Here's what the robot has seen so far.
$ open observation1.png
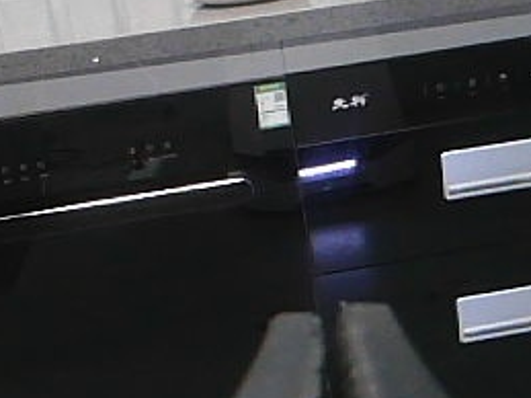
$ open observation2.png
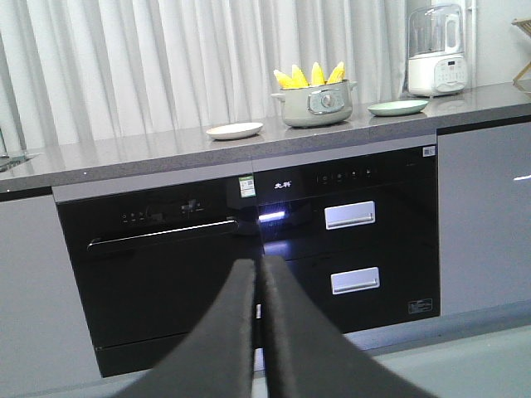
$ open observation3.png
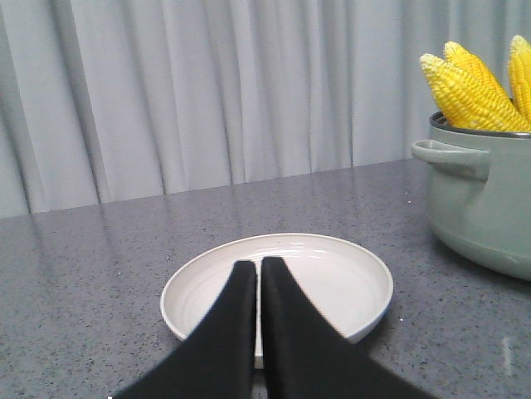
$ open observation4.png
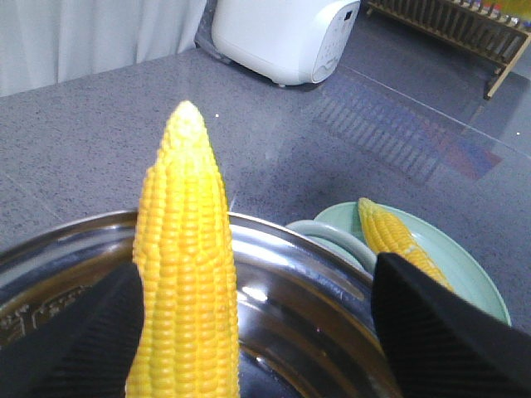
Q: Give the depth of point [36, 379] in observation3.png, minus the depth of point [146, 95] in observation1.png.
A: -111 cm
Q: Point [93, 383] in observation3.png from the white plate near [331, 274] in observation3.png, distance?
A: 22 cm
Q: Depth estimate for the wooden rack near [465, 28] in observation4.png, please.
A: 110 cm
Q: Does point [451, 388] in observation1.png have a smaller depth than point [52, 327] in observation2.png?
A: no
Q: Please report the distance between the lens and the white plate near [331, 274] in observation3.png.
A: 40 cm
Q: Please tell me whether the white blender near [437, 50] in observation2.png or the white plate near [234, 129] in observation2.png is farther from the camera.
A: the white blender
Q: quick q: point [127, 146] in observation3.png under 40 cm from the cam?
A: no
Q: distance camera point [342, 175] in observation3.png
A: 77 cm
